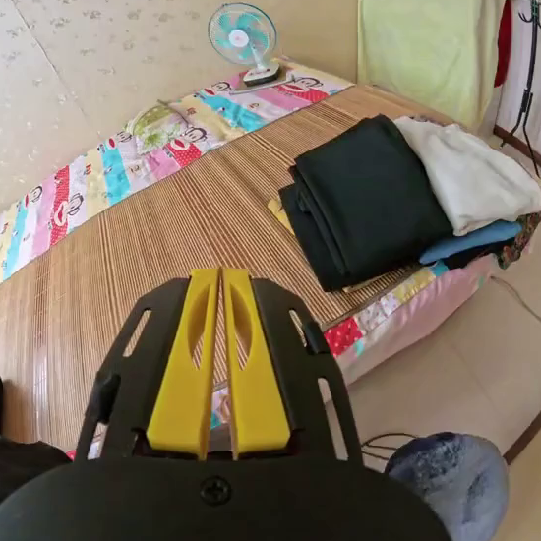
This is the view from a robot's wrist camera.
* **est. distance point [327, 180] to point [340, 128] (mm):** 365
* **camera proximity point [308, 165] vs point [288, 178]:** point [308, 165]
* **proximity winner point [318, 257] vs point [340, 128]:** point [318, 257]
